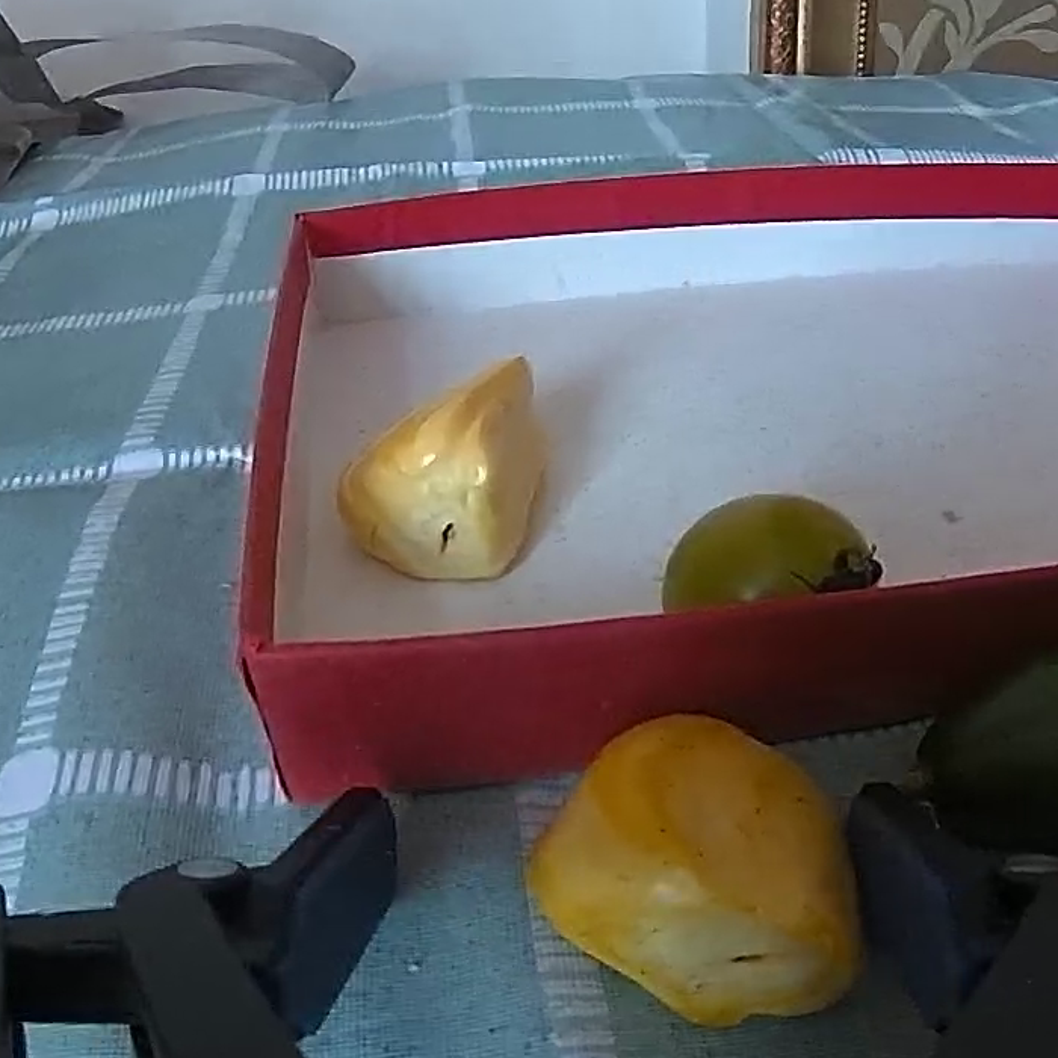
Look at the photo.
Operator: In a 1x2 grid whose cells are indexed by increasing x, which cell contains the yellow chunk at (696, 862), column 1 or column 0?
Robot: Column 1
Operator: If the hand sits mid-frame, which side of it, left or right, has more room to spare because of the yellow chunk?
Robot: Left
